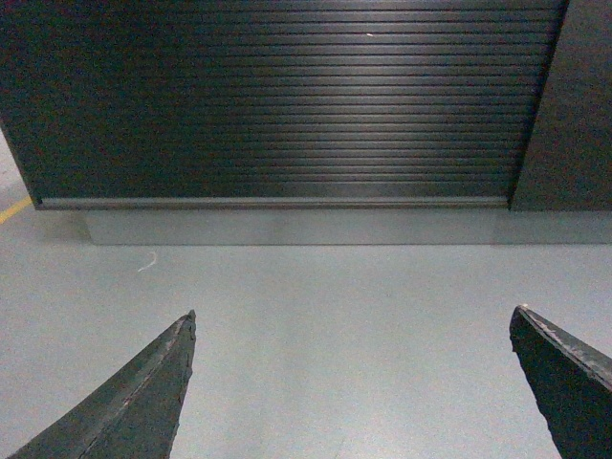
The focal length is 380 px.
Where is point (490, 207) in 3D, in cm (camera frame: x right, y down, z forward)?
(49.1, -8.4, 106.6)

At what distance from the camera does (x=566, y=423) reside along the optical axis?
7.8 centimetres

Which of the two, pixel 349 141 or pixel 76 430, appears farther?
pixel 349 141

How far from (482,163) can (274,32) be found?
0.615 m

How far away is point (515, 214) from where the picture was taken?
3.718ft

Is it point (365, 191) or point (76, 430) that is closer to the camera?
point (76, 430)

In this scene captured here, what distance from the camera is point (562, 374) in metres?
0.078

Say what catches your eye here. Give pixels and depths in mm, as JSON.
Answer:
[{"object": "dark panel", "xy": [574, 105], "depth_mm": 915}]

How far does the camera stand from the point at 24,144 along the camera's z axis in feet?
3.176

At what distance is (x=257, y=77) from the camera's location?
91.0cm

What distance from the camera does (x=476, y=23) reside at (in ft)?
2.801

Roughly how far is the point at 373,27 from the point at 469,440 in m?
0.862

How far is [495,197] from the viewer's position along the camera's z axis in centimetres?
105.4

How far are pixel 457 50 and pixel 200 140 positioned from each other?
2.156ft

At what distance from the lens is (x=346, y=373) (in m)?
0.799

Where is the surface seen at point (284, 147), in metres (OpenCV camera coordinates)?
(-0.075, -0.232, 0.994)

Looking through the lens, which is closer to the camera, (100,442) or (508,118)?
(100,442)

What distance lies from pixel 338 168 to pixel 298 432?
63.7 centimetres
